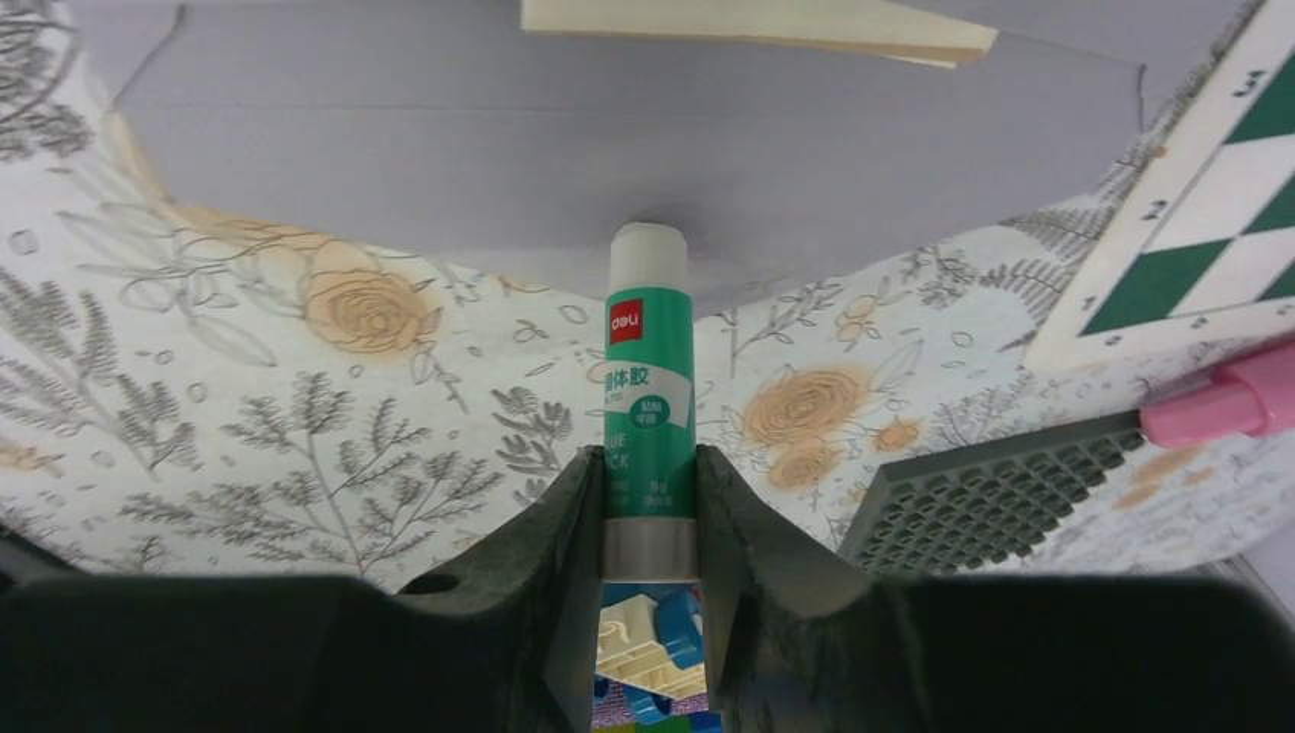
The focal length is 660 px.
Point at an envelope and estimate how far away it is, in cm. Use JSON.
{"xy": [393, 122], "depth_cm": 12.1}
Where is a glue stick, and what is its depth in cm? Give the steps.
Position in the image: (649, 420)
Endpoints: (649, 225), (649, 582)
Size in the image = 582 - 225 = 357 px
Real size ≈ 7.5 cm
Distance from the camera = focal length × real size / size in the image = 660 × 7.5 / 357 = 13.9 cm
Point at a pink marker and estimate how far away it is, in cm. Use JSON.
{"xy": [1243, 403], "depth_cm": 26.5}
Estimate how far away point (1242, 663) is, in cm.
3.0
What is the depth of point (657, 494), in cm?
12.8
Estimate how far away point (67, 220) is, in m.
0.121
